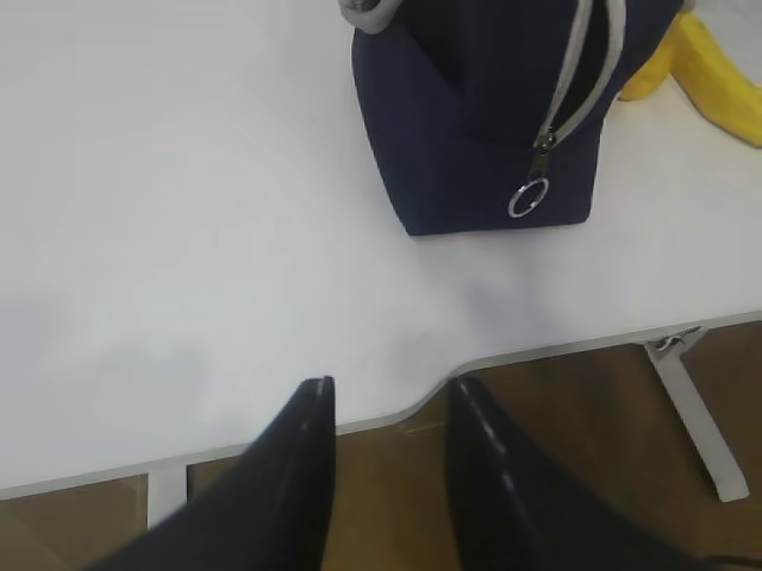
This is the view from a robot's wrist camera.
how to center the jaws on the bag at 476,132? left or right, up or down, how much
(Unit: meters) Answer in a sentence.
Adjust 0.049 m right and 0.026 m up.
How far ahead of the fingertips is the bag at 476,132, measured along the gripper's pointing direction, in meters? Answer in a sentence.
I'd say 0.225 m.
